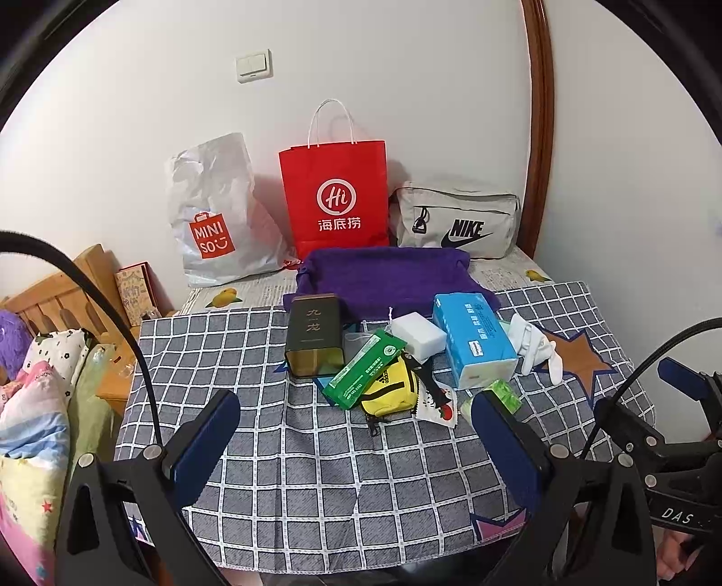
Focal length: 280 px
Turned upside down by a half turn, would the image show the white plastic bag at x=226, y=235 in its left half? No.
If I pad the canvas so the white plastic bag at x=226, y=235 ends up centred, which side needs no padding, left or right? Right.
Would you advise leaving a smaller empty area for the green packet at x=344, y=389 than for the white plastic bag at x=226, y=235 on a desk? Yes.
